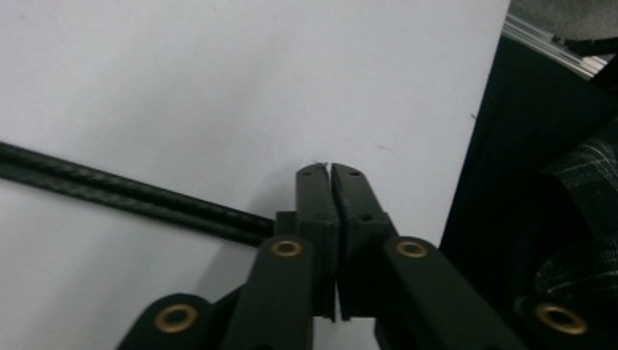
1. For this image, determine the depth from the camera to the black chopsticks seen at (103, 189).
Roughly 9.5 cm.
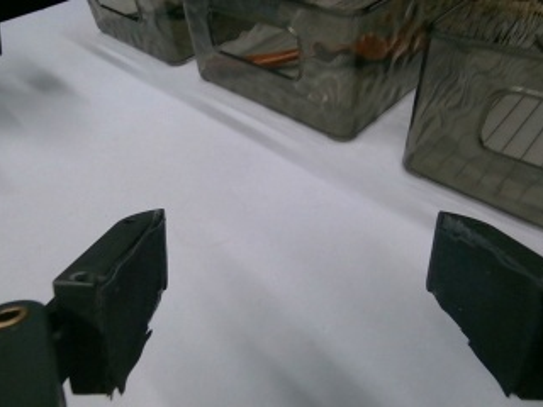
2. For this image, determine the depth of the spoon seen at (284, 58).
Roughly 28.9 cm.
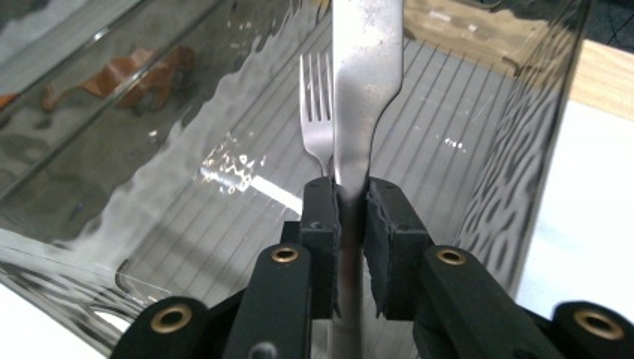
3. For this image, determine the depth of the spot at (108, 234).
Roughly 15.9 cm.
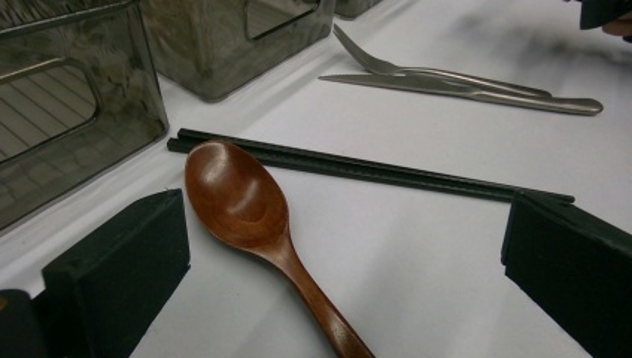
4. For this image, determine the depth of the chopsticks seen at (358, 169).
Roughly 19.4 cm.
